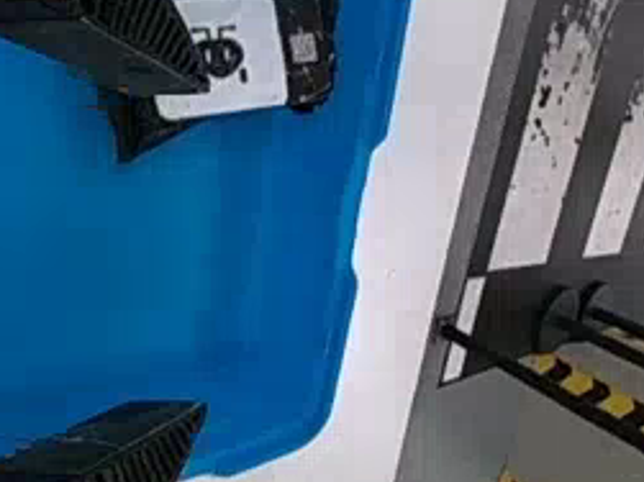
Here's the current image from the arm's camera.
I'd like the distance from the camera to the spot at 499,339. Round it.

Close to 2.2 m.

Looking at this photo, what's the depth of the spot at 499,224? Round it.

The spot at 499,224 sits about 1.9 m away.

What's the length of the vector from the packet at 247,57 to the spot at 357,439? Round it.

It's about 0.4 m.

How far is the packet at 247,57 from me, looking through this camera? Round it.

About 0.3 m.

